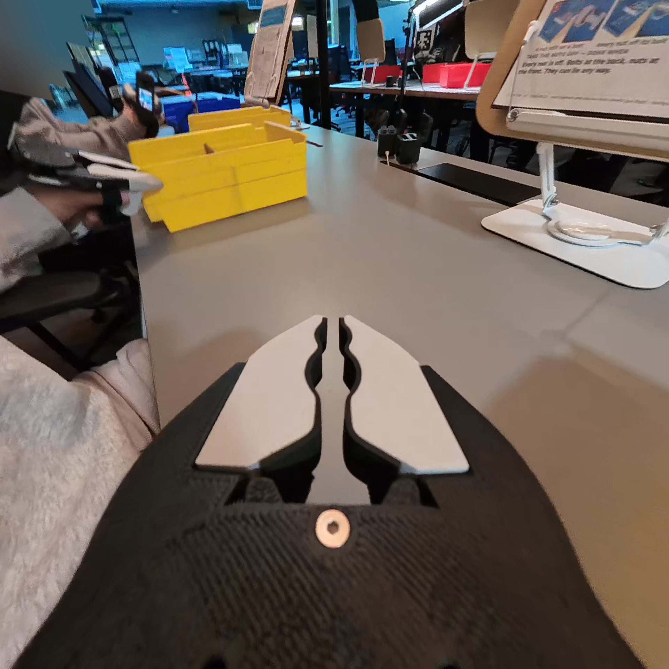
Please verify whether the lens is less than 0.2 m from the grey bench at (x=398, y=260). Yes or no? No.
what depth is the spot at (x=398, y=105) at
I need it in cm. ~215 cm.
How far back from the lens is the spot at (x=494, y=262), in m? ~0.37 m.
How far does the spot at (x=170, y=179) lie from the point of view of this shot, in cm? ~43 cm.
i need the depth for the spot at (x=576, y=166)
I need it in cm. ~167 cm.
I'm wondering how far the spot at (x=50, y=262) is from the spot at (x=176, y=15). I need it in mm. ~6722 mm.
